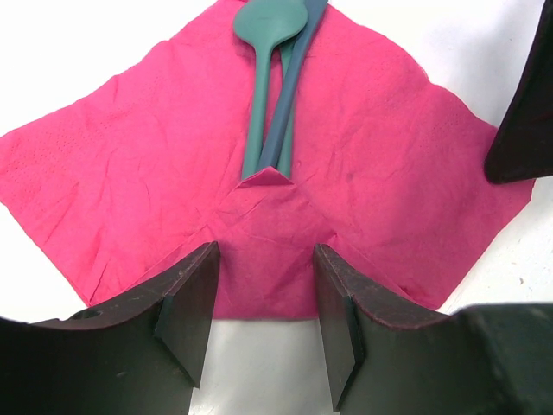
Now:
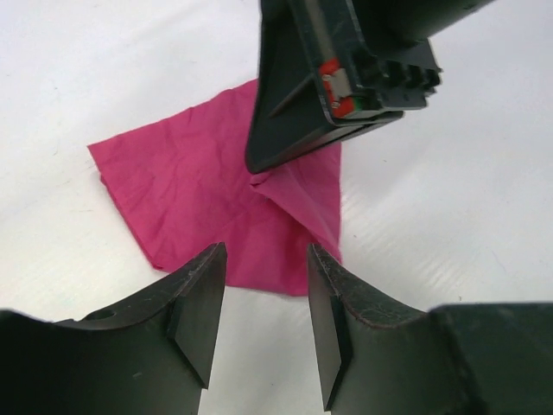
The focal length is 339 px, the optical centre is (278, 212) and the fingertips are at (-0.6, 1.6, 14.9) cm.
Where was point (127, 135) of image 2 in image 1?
[27, 129]
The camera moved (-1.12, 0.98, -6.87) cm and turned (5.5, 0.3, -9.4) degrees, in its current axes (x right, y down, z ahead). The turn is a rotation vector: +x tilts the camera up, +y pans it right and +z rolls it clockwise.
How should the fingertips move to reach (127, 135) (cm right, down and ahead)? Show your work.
Match in image 1: (27, 129)
Lens distortion: small
Without the rotation = (27, 129) rotated by (-5.5, -0.3, 9.4) degrees = (44, 124)
Disparity in x = 44 − 127 = -83 px
Pixels from centre = 44 − 278 = -234 px
Depth = (focal length × move right − pixels from centre × move ahead) ÷ disparity = (339 × (-1.12) − (-234) × (-6.87)) ÷ (-83) = (-379.68 − 1607.58) ÷ (-83) = -1987.26 ÷ (-83) = 23.9 cm
Right of the camera = (x − centre x) × depth ÷ focal length = (127 − 278) × 23.9 ÷ 339 = -10.6 cm
Down from the camera = (y − centre y) × depth ÷ focal length = (135 − 212) × 23.9 ÷ 339 = -5.4 cm
From the fingertips = (right, down, depth) − fingertips = (-10.6, -5.4, 23.9) − (-0.6, 1.6, 14.9) = (-10.0, -7.0, 9.0) cm
If I closed now, would that point be between the fingertips? no
